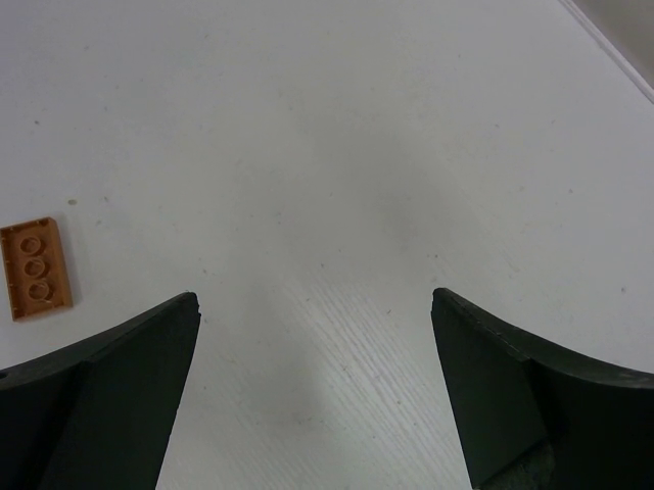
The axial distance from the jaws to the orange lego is 8.1 centimeters.
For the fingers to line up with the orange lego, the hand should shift 18.9 centimeters to the left.
